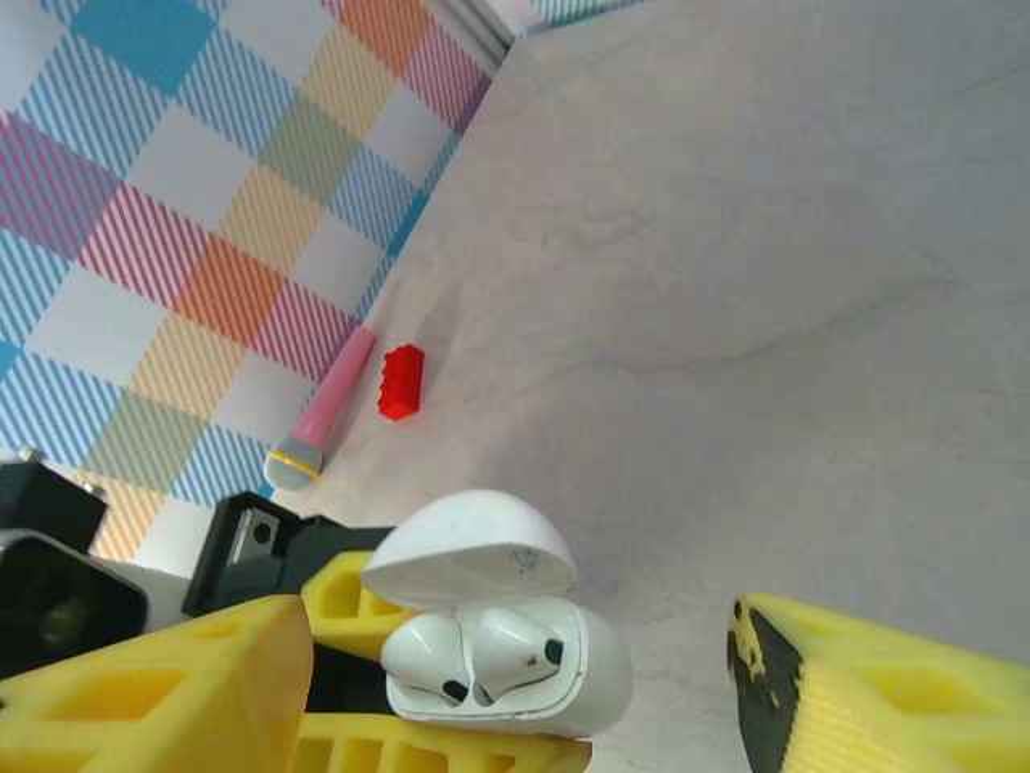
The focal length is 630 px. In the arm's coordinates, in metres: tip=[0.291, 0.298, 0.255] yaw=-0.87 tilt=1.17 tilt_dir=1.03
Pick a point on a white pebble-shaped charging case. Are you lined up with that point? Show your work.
White pebble-shaped charging case: pixel (477, 551)
Spot straight below the gripper: (585, 648)
Error right in the image ≈ -0.013 m
Error up in the image ≈ 0.016 m
Image right, in the arm's axes = (cos(yaw), sin(yaw)) = (cos(-0.87), sin(-0.87)) = (0.645, -0.764)
Image up, in the arm's axes = (-sin(yaw), cos(yaw)) = (0.764, 0.645)
Move = error right × image right + error up × image up = -0.013 × (0.645, -0.764) + 0.016 × (0.764, 0.645) = (0.004, 0.020) m
New position = tip + move = (0.291, 0.298) + (0.004, 0.020) = (0.295, 0.318) m
Length of the move = √(0.004² + 0.020²) = 0.02040 m
Lined up (within 0.02 m)? 0.02040 ≥ 0.02, so no
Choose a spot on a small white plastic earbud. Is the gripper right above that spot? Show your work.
Small white plastic earbud: pixel (424, 653)
Spot straight below the gripper: (585, 648)
Error right in the image ≈ -0.031 m
Error up in the image ≈ 0.002 m
Image right, in the arm's axes = (cos(yaw), sin(yaw)) = (cos(-0.87), sin(-0.87)) = (0.645, -0.764)
Image up, in the arm's axes = (-sin(yaw), cos(yaw)) = (0.764, 0.645)
Move = error right × image right + error up × image up = -0.031 × (0.645, -0.764) + 0.002 × (0.764, 0.645) = (-0.018, 0.025) m
New position = tip + move = (0.291, 0.298) + (-0.018, 0.025) = (0.273, 0.323) m
Length of the move = √((-0.018)² + 0.025²) = 0.031 m
Lined up (within 0.02 m)? 0.031 ≥ 0.02, so no
